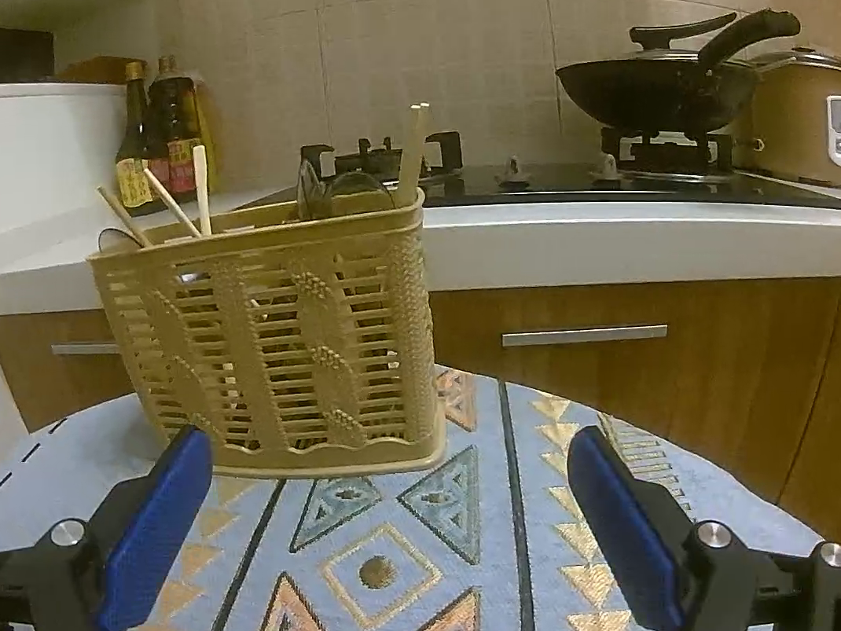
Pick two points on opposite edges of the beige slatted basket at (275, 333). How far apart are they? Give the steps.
Real size ≈ 16.3 cm
Edges: (254, 208), (279, 477)
Size in pixels = √((279 - 254)² + (477 - 208)²) = 270 px
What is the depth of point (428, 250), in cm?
35.6
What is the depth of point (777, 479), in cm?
41.6
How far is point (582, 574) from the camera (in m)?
0.18
